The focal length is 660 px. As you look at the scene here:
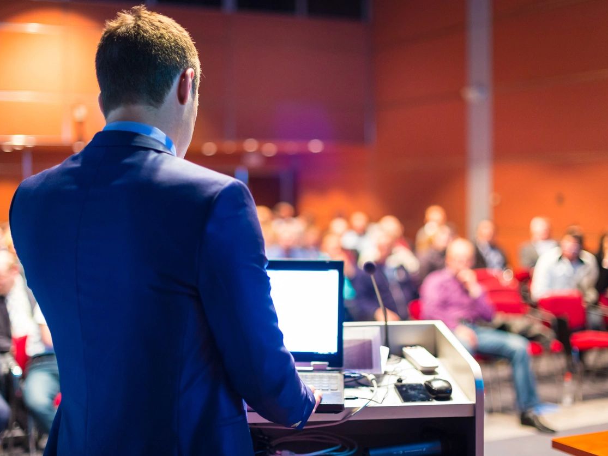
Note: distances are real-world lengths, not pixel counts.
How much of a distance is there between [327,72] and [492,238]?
15.3 feet

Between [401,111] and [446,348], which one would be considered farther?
[401,111]

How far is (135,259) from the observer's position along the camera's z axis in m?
1.12

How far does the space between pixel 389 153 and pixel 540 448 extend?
24.9 feet

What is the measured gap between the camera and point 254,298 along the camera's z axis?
114cm

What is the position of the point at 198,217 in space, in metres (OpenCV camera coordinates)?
(-0.18, -0.02, 1.11)

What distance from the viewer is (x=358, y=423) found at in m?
2.47

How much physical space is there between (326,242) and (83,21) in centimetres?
539

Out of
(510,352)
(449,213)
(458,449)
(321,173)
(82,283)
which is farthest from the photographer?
(321,173)

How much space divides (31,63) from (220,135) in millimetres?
2999

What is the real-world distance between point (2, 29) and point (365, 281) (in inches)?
249

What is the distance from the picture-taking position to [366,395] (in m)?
2.12

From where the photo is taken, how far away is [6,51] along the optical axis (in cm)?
901

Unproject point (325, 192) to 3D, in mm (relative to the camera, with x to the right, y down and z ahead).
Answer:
(434, -710, 13048)

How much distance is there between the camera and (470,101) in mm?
9818

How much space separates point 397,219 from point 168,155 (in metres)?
10.2

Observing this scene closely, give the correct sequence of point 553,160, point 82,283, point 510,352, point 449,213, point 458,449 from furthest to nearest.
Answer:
point 449,213 → point 553,160 → point 510,352 → point 458,449 → point 82,283

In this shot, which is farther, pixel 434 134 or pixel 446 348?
pixel 434 134

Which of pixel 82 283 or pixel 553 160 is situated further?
pixel 553 160

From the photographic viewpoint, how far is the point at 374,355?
2.37 m

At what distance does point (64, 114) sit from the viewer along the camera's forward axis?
9555mm

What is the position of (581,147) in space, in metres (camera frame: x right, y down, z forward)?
(3.44, -1.00, 8.14)

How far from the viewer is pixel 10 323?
179 inches
